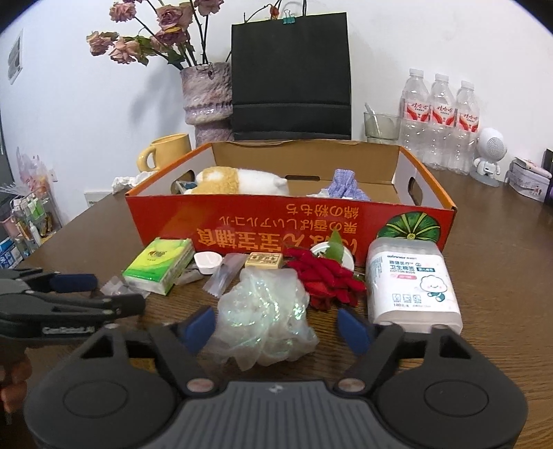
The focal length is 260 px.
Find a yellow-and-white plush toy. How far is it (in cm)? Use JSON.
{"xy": [214, 180], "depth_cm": 29.3}
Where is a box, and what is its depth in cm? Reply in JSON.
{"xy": [306, 172], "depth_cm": 41.2}
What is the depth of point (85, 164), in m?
0.910
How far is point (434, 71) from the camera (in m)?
0.394
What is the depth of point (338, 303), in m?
0.199
